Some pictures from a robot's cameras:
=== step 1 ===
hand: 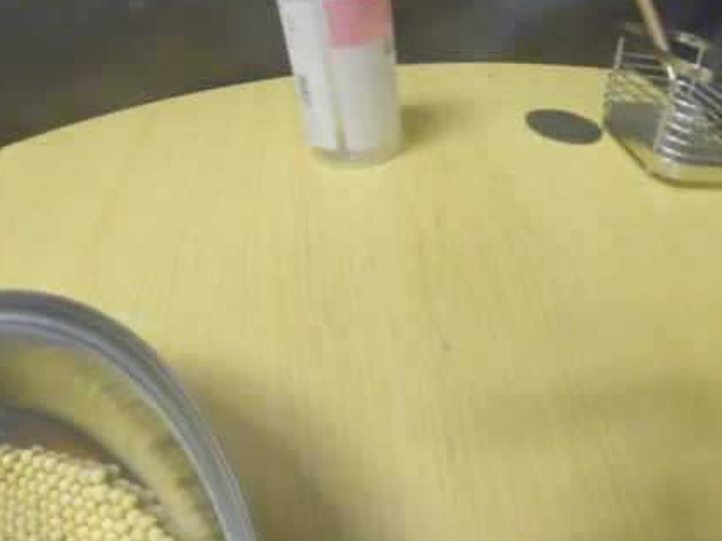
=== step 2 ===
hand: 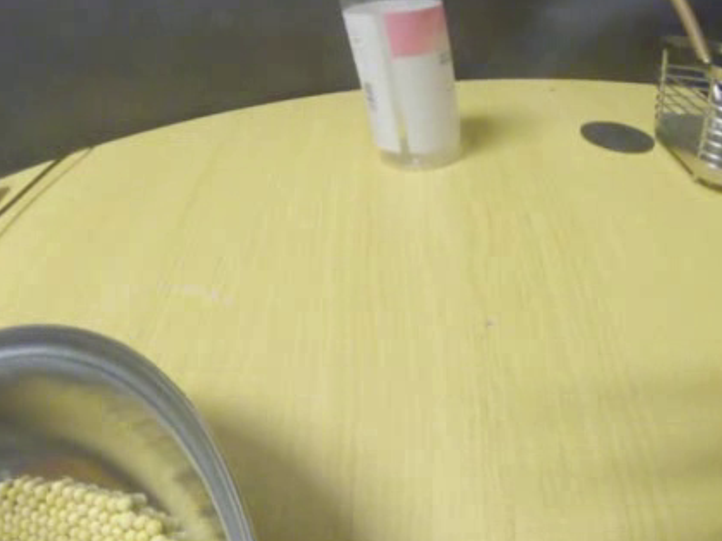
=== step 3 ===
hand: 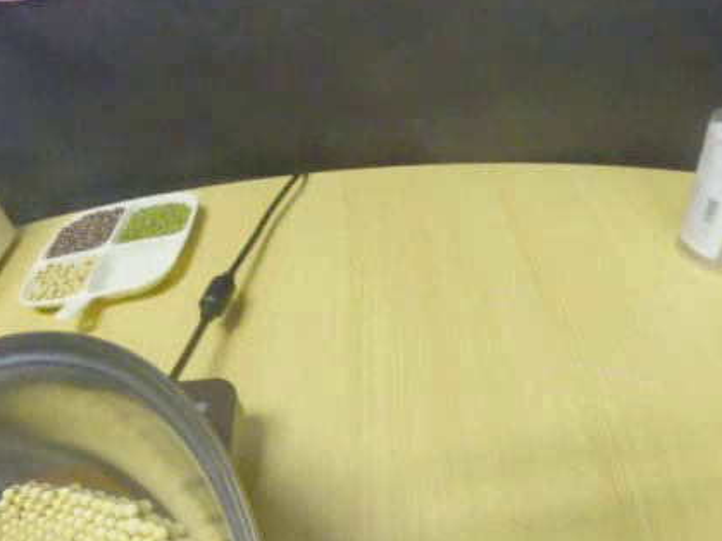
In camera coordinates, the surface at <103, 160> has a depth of 0.522 metres.
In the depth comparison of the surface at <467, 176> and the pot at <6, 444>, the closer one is the pot at <6, 444>.
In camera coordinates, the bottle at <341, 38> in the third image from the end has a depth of 0.290 metres.
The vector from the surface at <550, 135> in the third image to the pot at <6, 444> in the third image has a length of 0.547 metres.
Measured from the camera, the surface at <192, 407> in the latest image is 0.137 metres away.
